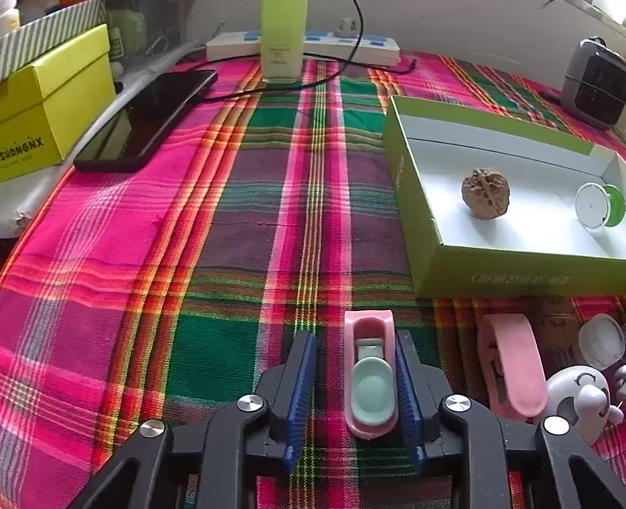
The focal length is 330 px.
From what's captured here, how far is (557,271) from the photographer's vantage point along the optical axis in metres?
0.123

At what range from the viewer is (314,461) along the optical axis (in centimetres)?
10.1

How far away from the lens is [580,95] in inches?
12.48

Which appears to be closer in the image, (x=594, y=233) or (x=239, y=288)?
(x=239, y=288)

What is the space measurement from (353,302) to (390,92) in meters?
0.244

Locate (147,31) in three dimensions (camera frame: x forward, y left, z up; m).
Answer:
(0.362, 0.260, 0.329)

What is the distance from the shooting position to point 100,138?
22.4 centimetres

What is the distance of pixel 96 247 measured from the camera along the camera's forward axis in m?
0.161

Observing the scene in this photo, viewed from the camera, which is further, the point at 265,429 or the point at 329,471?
the point at 329,471

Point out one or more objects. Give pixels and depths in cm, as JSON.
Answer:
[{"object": "pale green insert", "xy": [370, 377], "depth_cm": 10.9}, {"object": "pink clip", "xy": [510, 369], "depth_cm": 9.9}, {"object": "lime bottle", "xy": [284, 14], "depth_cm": 25.3}, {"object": "power strip", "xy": [311, 46], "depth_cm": 35.5}]

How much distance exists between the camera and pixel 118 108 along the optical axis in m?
0.294

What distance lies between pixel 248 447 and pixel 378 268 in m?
0.107

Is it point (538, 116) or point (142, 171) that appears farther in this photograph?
point (538, 116)

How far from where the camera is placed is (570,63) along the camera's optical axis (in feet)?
1.015

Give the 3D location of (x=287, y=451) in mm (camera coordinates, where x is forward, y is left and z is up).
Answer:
(68, 7, -47)

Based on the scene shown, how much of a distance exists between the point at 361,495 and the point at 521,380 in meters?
0.072

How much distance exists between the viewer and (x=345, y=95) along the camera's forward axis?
0.288 metres

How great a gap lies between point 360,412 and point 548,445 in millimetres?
66
